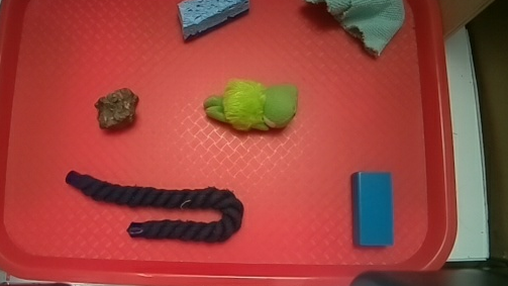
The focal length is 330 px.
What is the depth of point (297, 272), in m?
0.28
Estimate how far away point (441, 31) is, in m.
0.29
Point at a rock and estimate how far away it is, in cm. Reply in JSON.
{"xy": [117, 108], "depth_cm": 28.8}
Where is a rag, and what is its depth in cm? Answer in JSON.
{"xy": [358, 7], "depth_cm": 27.9}
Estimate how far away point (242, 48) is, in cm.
30.6
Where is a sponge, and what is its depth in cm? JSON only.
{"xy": [214, 7], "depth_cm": 29.2}
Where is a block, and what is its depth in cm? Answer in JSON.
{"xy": [372, 207], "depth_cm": 27.9}
